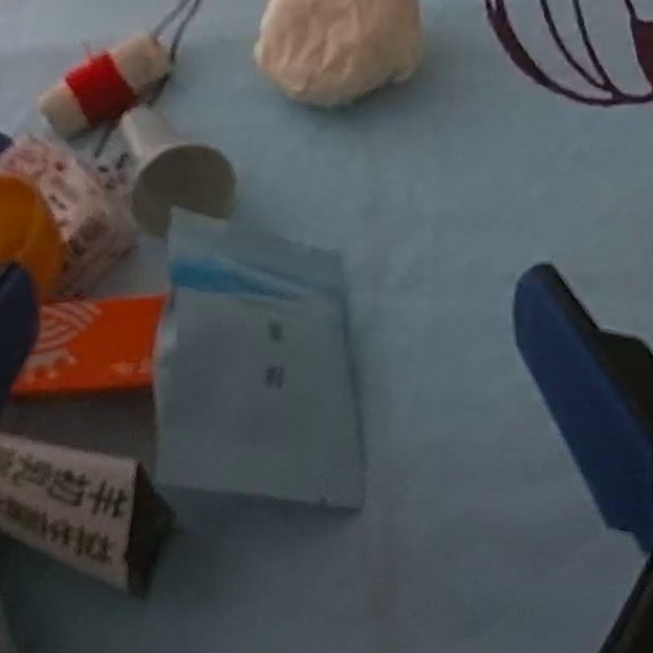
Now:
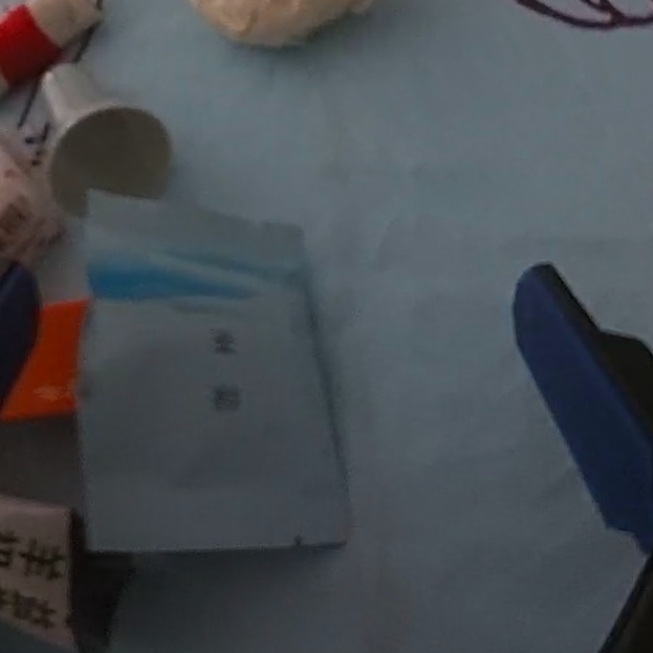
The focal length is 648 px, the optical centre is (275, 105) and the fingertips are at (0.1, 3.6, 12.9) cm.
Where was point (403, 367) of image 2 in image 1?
[417, 369]
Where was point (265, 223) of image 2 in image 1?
[312, 247]
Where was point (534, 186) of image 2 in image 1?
[535, 228]
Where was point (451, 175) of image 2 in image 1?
[467, 218]
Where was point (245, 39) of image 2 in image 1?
[302, 98]
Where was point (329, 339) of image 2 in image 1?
[358, 342]
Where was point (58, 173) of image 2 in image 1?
[136, 195]
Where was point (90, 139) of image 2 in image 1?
[164, 172]
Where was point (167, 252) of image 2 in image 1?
[233, 259]
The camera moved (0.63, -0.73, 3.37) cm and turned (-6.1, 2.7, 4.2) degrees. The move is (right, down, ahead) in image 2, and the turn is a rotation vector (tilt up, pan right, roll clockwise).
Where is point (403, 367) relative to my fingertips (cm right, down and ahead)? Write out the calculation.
Same point in image 1: (417, 369)
Lens distortion: large, but it mostly cancels out here
Without the rotation = (417, 369) rotated by (6.1, -2.7, -4.2) degrees = (396, 280)
Shift in y = 280 - 367 = -87 px
Pixels from centre = 280 - 105 = 175 px
Depth = (focal length * move down - pixels from centre * move ahead) / shift = (648 * (-0.73) - 175 * 3.37) / (-87) = (-473.04 - 589.75) / (-87) = -1062.79 / (-87) = 12.2 cm
Right of the camera ≈ 2.6 cm
Down from the camera ≈ 5.3 cm
Offset = (right, down, depth) - fingertips = (2.6, 5.3, 12.2) - (0.1, 3.6, 12.9) = (2.5, 1.7, -0.7) cm
Between the fingers? maybe
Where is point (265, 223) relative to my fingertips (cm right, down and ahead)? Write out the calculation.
Same point in image 1: (312, 247)
Lens distortion: small
Without the rotation = (312, 247) rotated by (6.1, -2.7, -4.2) degrees = (289, 174)
Shift in y = 174 - 223 = -49 px
Pixels from centre = 174 - 105 = 69 px
Depth = (focal length * move down - pixels from centre * move ahead) / shift = (648 * (-0.73) - 69 * 3.37) / (-49) = (-473.04 - 232.53) / (-49) = -705.57 / (-49) = 14.4 cm
Right of the camera = (x - centre x) * depth / focal length = (265 - 275) * 14.4 / 648 = -0.2 cm
Down from the camera = (y - centre y) * depth / focal length = (223 - 105) * 14.4 / 648 = 2.6 cm
Offset = (right, down, depth) - fingertips = (-0.2, 2.6, 14.4) - (0.1, 3.6, 12.9) = (-0.3, -1.0, 1.5) cm
Between the fingers? no
